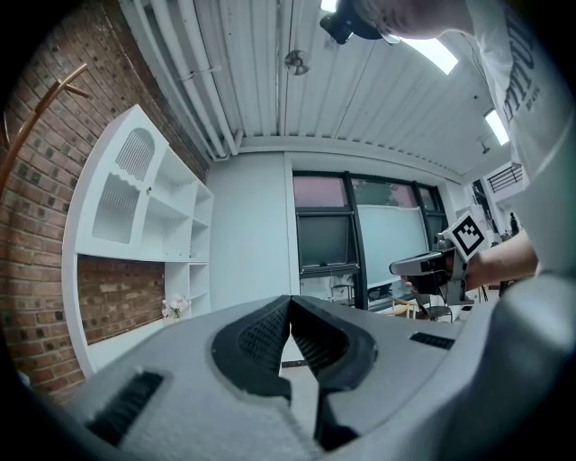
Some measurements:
Of the surface at (232, 215) and the surface at (405, 300), the one in front from the camera's view is the surface at (232, 215).
The z-distance from the camera to the surface at (346, 139) is 1.78 m.
Comparing the surface at (350, 175) and the surface at (267, 112), the smaller distance from the camera belongs to the surface at (267, 112).
Going straight from the surface at (232, 215) to the surface at (267, 112) covers 1.34 m.
As the crow flies, the surface at (405, 300) to the surface at (346, 139) is 3.03 m.
The surface at (336, 205) sits 2.02 m from the camera.
